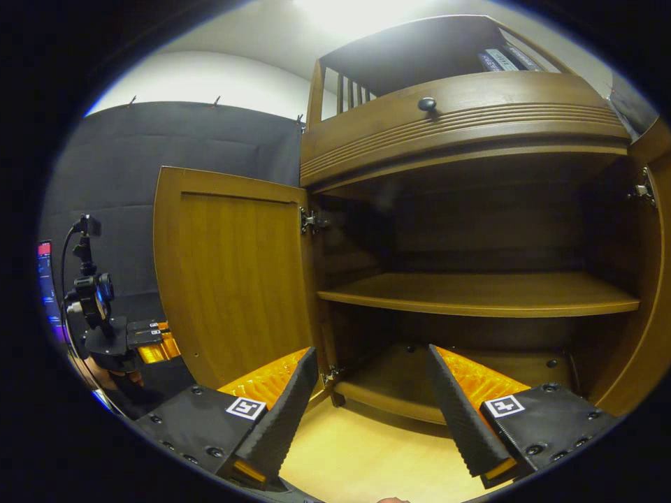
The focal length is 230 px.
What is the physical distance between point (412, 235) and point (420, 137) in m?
0.407

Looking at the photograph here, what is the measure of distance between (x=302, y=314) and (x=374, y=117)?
1.423ft

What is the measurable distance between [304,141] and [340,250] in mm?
285

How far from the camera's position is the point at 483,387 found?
0.229 feet

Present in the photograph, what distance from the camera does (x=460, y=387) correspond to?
0.076 m

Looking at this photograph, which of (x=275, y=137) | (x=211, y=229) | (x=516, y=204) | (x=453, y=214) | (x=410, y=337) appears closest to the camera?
(x=211, y=229)

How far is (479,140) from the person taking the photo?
0.202m

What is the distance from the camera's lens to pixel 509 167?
241mm

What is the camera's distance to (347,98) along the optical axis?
0.550 meters

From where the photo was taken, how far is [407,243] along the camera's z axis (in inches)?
25.08

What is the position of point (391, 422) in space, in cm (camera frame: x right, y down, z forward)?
(11.1, 46.3, 37.5)

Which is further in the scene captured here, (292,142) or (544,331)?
(292,142)

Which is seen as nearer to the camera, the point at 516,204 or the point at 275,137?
the point at 516,204

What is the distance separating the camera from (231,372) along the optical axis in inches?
12.80

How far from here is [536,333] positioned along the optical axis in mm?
405

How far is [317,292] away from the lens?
44.4cm

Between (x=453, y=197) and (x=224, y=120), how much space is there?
1.345 meters

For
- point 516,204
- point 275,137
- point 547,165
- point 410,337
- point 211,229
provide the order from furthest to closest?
point 275,137
point 410,337
point 516,204
point 211,229
point 547,165

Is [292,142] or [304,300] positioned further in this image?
[292,142]

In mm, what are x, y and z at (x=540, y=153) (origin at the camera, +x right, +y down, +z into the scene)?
(236, -140, 158)

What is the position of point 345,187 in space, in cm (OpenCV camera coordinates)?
(1.6, -13.3, 39.7)

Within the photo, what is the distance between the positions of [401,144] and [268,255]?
302mm

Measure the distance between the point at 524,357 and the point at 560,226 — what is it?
0.432m
